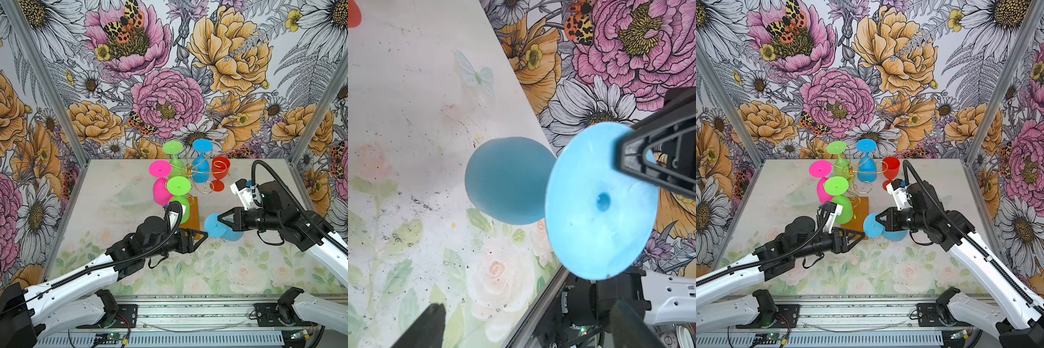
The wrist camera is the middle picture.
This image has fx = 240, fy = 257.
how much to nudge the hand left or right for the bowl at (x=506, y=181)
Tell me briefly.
It comes to 0.016 m left.
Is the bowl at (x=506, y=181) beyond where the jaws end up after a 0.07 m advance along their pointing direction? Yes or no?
Yes
